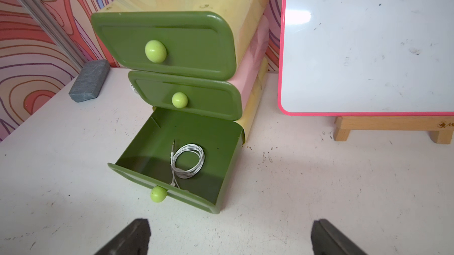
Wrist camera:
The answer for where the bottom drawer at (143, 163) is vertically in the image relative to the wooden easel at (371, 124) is down.
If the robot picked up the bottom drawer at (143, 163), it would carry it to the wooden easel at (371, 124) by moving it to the right in the frame.
